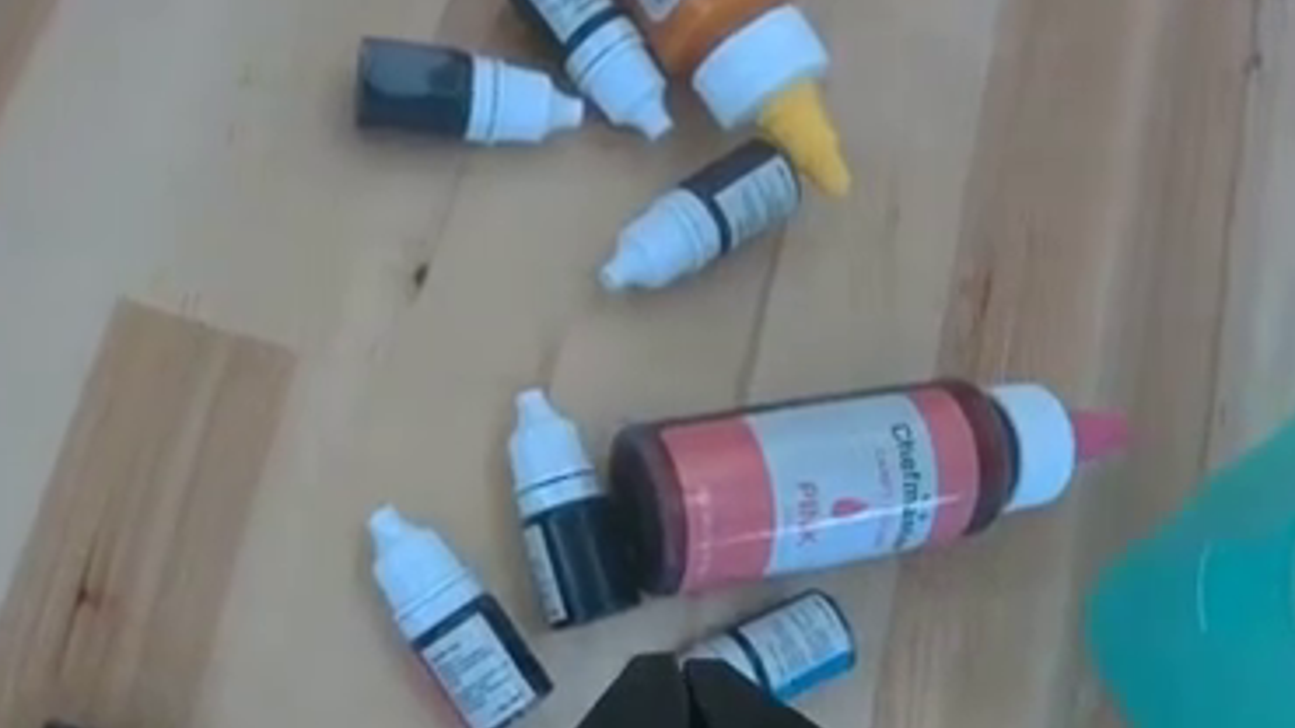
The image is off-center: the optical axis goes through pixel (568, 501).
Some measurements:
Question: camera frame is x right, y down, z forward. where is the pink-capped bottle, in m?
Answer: (0.045, -0.004, 0.220)

